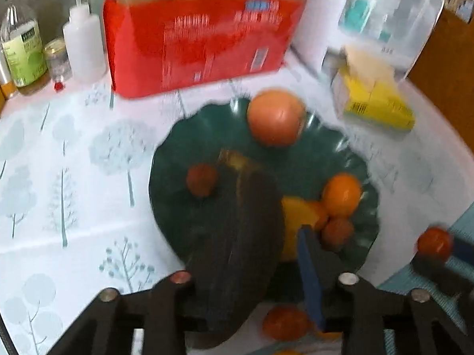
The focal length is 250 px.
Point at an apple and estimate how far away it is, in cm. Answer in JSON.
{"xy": [276, 116], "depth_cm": 25.3}
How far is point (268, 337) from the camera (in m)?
0.174
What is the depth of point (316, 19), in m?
0.358
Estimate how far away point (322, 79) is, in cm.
43.1
